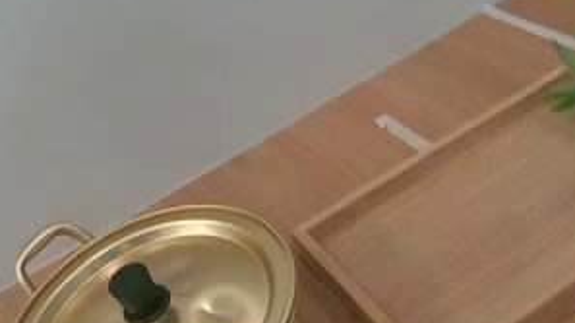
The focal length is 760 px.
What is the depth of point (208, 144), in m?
0.621
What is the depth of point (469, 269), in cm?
45.6
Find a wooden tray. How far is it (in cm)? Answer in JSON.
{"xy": [484, 238], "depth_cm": 47.2}
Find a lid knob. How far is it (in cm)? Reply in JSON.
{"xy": [142, 296], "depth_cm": 39.4}
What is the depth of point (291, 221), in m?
0.552
